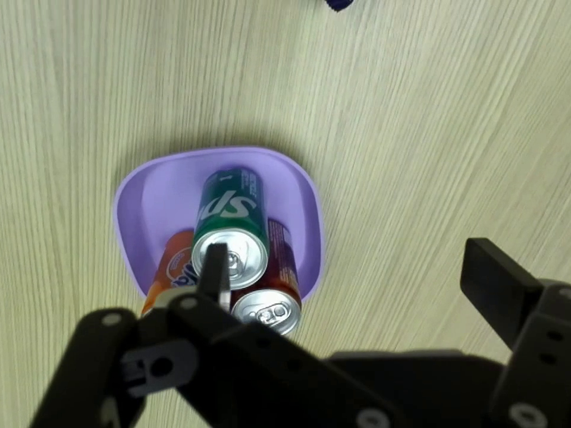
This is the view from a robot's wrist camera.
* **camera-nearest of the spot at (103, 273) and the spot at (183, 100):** The spot at (183, 100)
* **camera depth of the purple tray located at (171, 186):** 15.5 in
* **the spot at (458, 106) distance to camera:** 14.7 in
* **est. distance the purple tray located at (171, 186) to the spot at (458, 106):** 10.2 in
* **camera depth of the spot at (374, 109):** 14.6 in
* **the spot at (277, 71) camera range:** 13.7 in
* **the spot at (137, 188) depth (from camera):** 15.1 in
